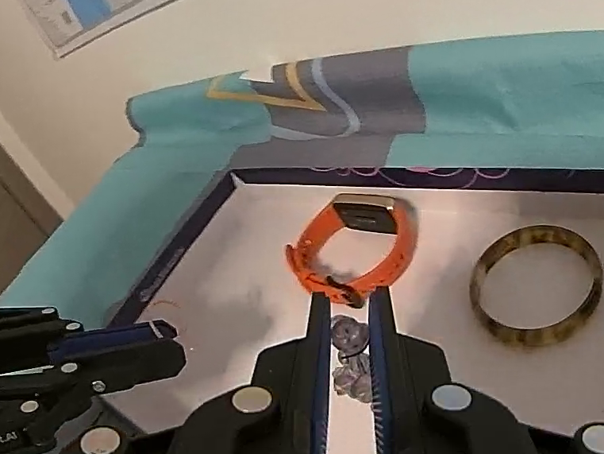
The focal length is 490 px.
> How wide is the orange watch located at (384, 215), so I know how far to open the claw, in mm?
Roughly 67mm
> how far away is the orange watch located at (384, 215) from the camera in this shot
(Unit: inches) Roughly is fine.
Roughly 10in
